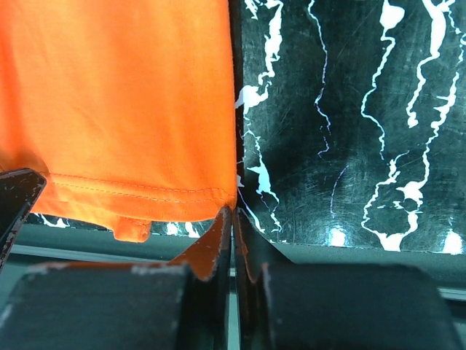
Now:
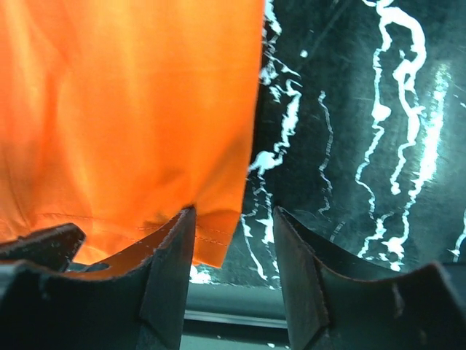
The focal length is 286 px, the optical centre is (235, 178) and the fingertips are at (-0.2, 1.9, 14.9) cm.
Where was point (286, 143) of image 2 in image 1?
[271, 72]
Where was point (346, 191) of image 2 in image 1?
[349, 127]
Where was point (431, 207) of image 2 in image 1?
[460, 141]
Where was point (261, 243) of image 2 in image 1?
[255, 194]
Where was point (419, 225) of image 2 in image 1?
[443, 165]
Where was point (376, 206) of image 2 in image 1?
[387, 144]
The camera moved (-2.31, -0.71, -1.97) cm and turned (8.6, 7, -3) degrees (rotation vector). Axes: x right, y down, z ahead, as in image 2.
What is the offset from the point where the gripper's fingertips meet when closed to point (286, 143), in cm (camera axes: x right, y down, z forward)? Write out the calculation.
Match in image 1: (271, 72)
Lens distortion: small
Corrected for the turn = (271, 72) rotated by (-8.6, -7, 3) degrees = (239, 120)
Shift in x = 239 − 286 = -47 px
Pixels from centre = 239 − 235 = 4 px
Depth = (focal length × move right − pixels from centre × move ahead) / shift = (286 × (-2.31) − 4 × (-1.97)) / (-47) = (-660.66 − (-7.88)) / (-47) = -652.78 / (-47) = 13.9 cm
Right of the camera = (x − centre x) × depth / focal length = (286 − 235) × 13.9 / 286 = 2.5 cm
Down from the camera = (y − centre y) × depth / focal length = (143 − 178) × 13.9 / 286 = -1.7 cm
From the fingertips = (right, down, depth) − fingertips = (2.5, -1.7, 13.9) − (-0.2, 1.9, 14.9) = (2.7, -3.6, -1.0) cm
Between the fingers? no
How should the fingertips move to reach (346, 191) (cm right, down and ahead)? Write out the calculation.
Match in image 1: (349, 127)
Lens distortion: small
Corrected for the turn = (349, 127) rotated by (-8.6, -7, 3) degrees = (310, 176)
Shift in x = 310 − 346 = -36 px
Pixels from centre = 310 − 235 = 75 px
Depth = (focal length × move right − pixels from centre × move ahead) / shift = (286 × (-2.31) − 75 × (-1.97)) / (-36) = (-660.66 − (-147.75)) / (-36) = -512.91 / (-36) = 14.2 cm
Right of the camera = (x − centre x) × depth / focal length = (346 − 235) × 14.2 / 286 = 5.5 cm
Down from the camera = (y − centre y) × depth / focal length = (191 − 178) × 14.2 / 286 = 0.6 cm
From the fingertips = (right, down, depth) − fingertips = (5.5, 0.6, 14.2) − (-0.2, 1.9, 14.9) = (5.7, -1.3, -0.7) cm
Between the fingers? no
